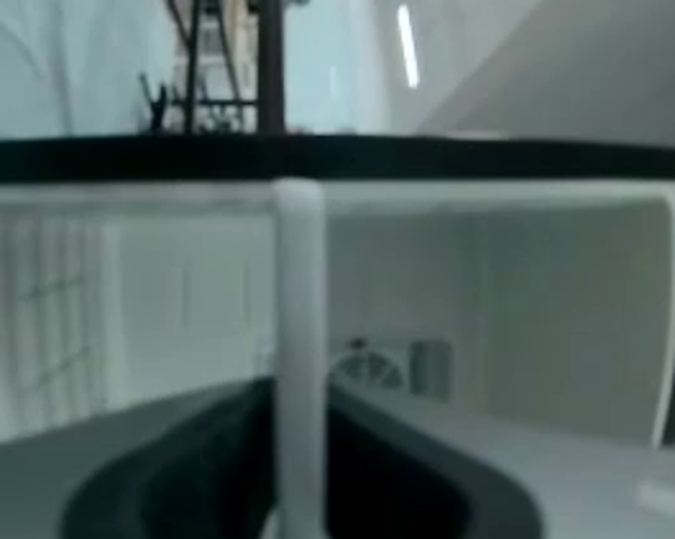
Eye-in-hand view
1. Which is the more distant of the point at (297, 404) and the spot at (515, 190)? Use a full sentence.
Of the point at (297, 404) and the spot at (515, 190), the more distant from the viewpoint is the spot at (515, 190).
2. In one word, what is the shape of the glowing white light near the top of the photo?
Strip
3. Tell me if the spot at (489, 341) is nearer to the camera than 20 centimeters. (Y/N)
N
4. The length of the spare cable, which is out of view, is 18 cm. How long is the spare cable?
18 cm
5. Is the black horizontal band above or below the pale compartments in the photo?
Above them
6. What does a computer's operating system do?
It manages the computer's hardware and lets other programs run on it.
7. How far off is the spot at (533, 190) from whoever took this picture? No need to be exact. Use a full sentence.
The camera sees the spot at (533, 190) at a depth of 18 centimeters.
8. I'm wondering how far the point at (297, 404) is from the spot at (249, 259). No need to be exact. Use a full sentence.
The direct distance between the spot at (249, 259) and the point at (297, 404) works out to 28 centimeters.
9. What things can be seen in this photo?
A white upright bar, a black horizontal band, pale walls, dark gripper-like parts at the bottom, a bright strip of light and a dark framework at the top.
